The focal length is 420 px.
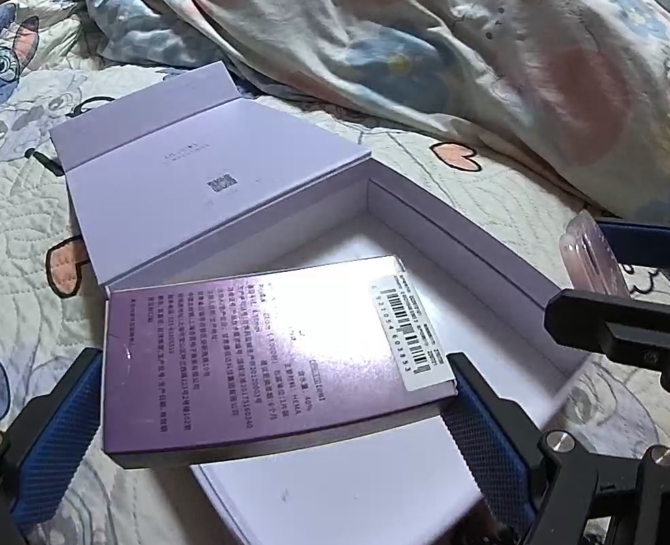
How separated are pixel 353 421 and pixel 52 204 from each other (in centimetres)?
37.3

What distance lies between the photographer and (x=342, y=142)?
335 millimetres

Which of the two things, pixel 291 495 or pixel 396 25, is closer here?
pixel 291 495

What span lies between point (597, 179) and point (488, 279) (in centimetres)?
21.9

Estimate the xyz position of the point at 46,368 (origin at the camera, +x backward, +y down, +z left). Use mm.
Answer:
(-226, 69, 189)

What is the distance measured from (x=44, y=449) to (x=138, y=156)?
1.170 ft

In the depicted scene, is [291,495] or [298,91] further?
[298,91]

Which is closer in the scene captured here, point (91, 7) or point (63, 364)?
point (63, 364)

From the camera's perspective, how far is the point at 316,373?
0.103m

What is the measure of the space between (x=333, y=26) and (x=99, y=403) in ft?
1.677

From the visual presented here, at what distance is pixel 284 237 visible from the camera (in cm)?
30.9

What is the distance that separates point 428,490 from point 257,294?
16.9 cm

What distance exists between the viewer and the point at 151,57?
1.763 feet

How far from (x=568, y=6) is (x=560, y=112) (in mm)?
119

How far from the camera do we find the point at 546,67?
0.366 metres

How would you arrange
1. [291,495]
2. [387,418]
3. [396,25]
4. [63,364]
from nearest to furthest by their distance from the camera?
1. [387,418]
2. [291,495]
3. [63,364]
4. [396,25]

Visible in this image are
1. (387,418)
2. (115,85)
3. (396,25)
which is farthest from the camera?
(115,85)

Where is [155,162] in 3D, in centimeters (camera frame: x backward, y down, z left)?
(-34.5, -9.9, 16.1)

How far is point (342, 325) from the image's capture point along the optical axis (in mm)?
113

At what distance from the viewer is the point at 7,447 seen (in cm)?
6.0

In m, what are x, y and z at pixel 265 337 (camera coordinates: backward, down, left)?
(-0.107, 0.017, 0.018)

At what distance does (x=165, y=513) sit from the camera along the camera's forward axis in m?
0.183

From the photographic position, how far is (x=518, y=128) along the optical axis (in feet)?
1.327
